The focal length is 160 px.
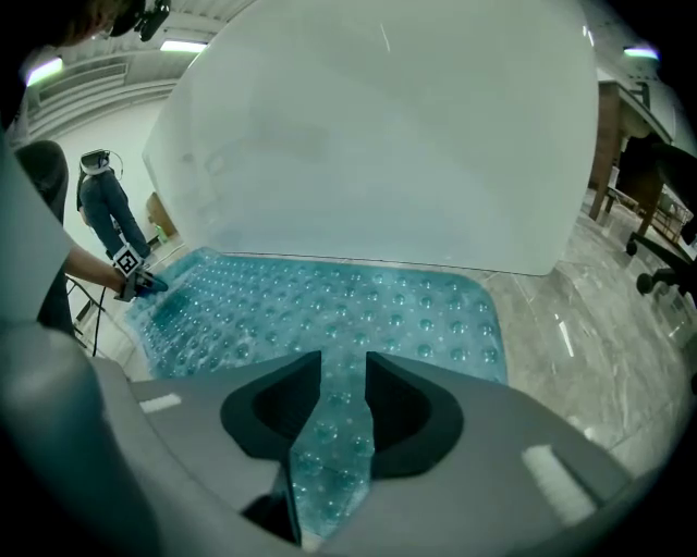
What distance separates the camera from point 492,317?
0.194 metres

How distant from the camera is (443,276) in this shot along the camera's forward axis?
0.266 meters

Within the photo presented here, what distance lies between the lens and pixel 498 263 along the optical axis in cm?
25.9

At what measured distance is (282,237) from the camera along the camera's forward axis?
1.352 feet

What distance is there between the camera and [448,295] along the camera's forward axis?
0.780 feet

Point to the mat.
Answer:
(326, 306)

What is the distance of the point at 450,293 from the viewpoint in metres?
0.240
